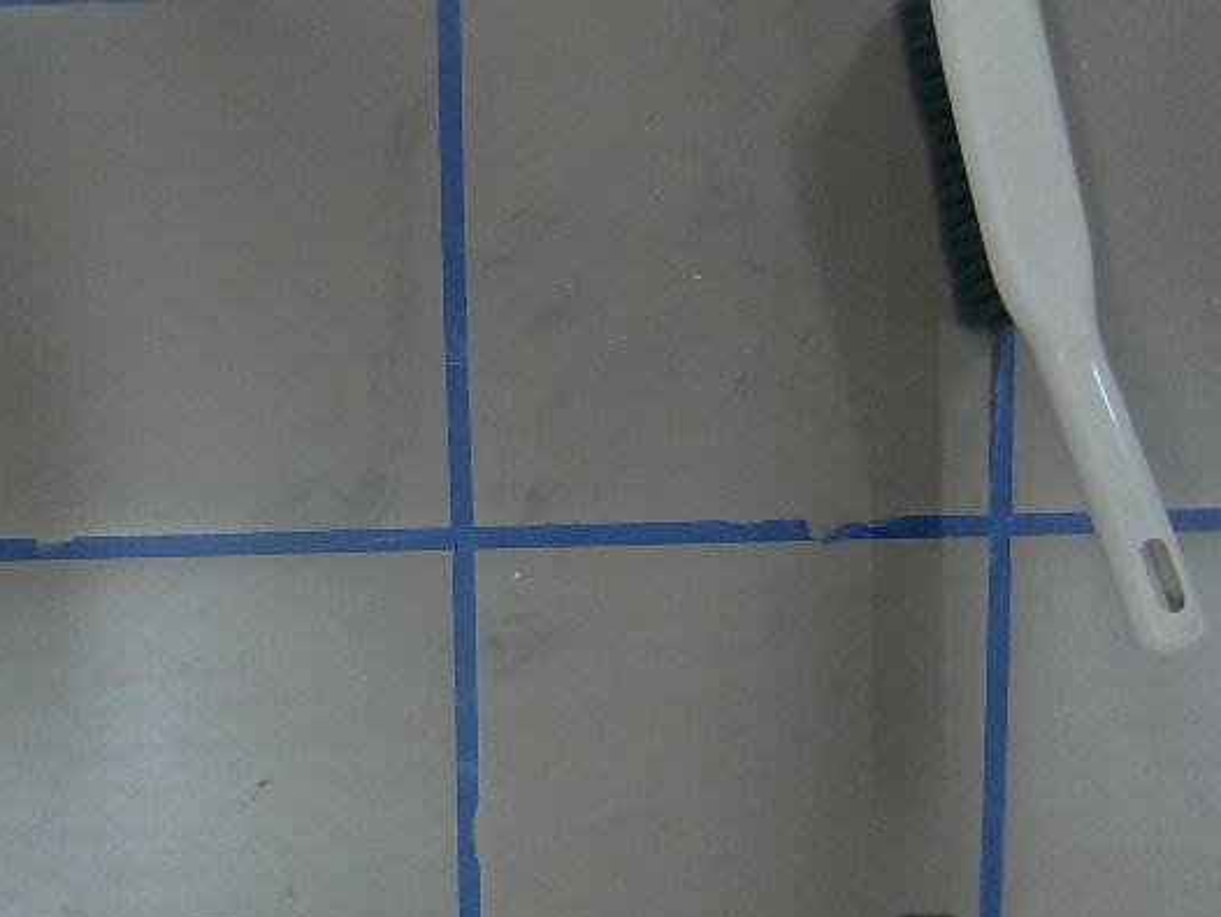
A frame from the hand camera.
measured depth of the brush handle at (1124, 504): 39.8 centimetres.
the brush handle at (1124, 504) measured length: 12.0 centimetres.
